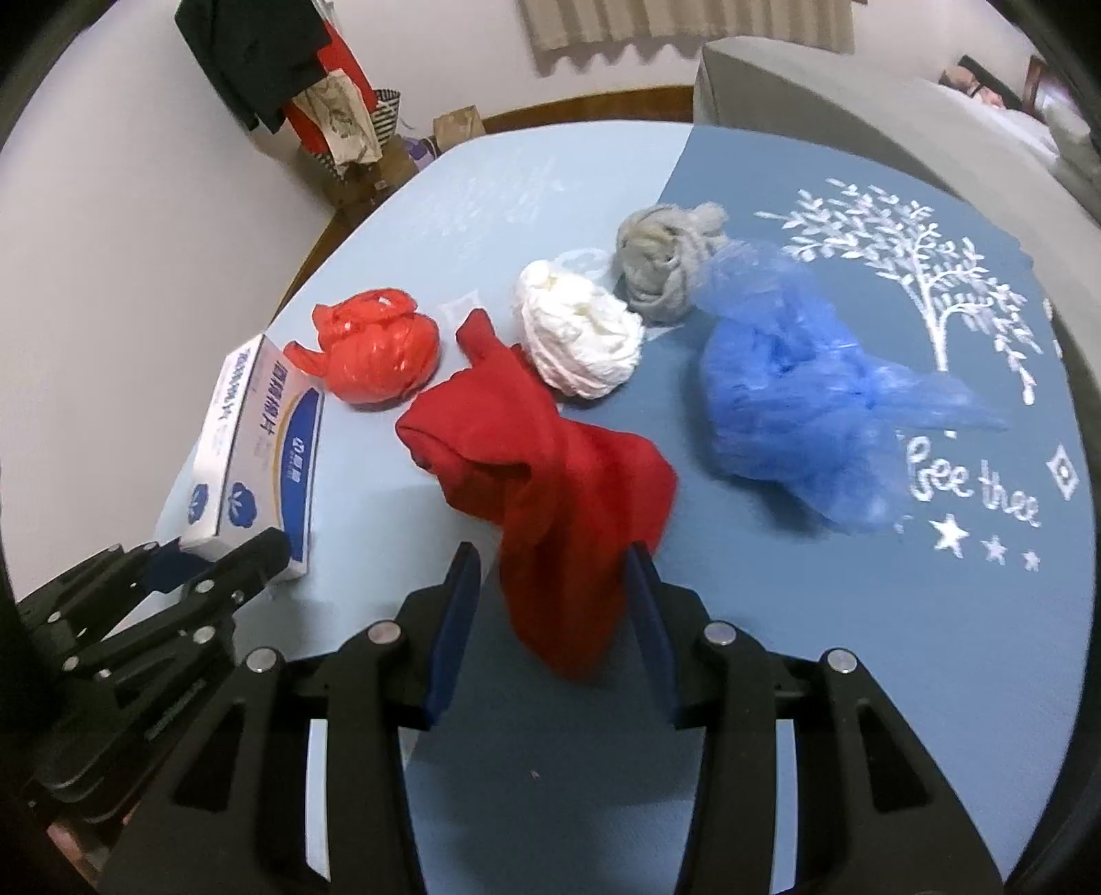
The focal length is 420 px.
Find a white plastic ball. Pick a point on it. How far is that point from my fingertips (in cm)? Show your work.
Where the fingertips would meet: at (557, 567), depth ~ 12.9 cm
White plastic ball: at (585, 338), depth ~ 13.9 cm
Forward = object depth - fingertip depth = 13.9 - 12.9 = 1.0 cm
Right of the fingertips ~ 1.0 cm
Down from the fingertips ~ -7.4 cm
Straight-line distance = sqrt(forward**2 + right**2 + down**2) = sqrt(1.0**2 + 1.0**2 + (-7.4)**2) = 7.5 cm
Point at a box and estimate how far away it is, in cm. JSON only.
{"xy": [254, 440], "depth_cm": 14.9}
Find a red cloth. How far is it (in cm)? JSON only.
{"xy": [550, 469], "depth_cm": 11.7}
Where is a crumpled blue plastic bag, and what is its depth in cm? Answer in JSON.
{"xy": [790, 407], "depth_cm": 10.2}
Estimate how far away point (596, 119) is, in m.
1.522
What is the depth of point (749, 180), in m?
0.226
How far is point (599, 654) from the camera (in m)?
0.119
